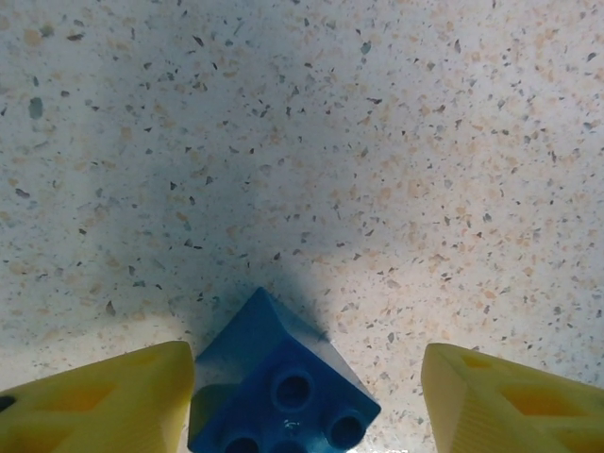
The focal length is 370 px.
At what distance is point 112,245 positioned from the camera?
0.337 ft

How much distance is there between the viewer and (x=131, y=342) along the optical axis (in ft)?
0.349

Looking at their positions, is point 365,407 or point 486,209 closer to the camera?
point 365,407

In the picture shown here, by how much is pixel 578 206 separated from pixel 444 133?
0.218 feet

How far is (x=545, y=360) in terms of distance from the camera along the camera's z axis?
0.479 ft

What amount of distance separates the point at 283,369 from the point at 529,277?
0.365 ft

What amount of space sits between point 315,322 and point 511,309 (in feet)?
0.257

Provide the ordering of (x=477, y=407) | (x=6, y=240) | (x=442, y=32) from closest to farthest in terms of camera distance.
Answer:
(x=477, y=407) < (x=6, y=240) < (x=442, y=32)

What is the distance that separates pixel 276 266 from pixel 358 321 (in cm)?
3.4

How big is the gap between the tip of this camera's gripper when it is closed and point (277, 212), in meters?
0.044

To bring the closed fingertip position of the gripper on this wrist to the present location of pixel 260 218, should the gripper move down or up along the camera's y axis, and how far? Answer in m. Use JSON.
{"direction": "up", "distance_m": 0.037}

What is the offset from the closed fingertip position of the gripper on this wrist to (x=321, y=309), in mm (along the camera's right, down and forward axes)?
(5, -7, 27)

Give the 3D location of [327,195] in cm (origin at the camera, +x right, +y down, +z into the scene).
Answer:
(0.8, -1.0, 11.7)

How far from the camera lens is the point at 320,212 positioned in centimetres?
11.7

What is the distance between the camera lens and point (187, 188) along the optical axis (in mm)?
106

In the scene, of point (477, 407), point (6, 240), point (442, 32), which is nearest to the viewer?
point (477, 407)

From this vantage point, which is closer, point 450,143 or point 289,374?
point 289,374

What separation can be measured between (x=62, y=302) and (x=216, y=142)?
62 mm

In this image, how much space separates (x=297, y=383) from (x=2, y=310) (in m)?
0.082

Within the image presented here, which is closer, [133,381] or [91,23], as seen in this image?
[133,381]

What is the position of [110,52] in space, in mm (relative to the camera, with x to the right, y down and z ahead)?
(-51, -47, 98)

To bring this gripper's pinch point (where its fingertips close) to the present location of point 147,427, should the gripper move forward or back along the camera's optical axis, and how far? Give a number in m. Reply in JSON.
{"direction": "back", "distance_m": 0.024}

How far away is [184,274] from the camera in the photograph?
108 millimetres

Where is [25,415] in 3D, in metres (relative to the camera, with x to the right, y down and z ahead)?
(-0.045, 0.031, 0.059)

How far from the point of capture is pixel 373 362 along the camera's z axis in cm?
12.7

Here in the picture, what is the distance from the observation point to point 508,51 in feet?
0.422

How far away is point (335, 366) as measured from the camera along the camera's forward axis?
8.6 centimetres
